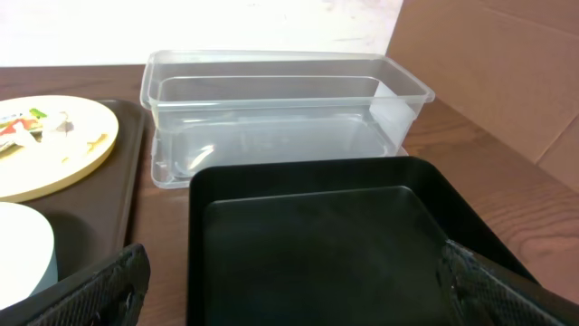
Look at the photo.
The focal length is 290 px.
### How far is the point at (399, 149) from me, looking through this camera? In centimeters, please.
Seen from the camera, the point at (399, 149) lies at a depth of 39.9cm.

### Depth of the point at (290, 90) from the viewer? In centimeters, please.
From the lens, the point at (290, 90) is about 41.7cm away.

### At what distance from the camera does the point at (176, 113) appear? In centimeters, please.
The z-distance from the camera to the point at (176, 113) is 26.4cm.

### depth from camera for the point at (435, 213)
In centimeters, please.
The point at (435, 213) has a depth from the camera of 32.7cm.

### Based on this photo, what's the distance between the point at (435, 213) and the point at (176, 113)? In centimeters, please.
The actual distance between the point at (435, 213) and the point at (176, 113) is close to 29.1cm.

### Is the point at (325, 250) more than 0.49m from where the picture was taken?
Nope

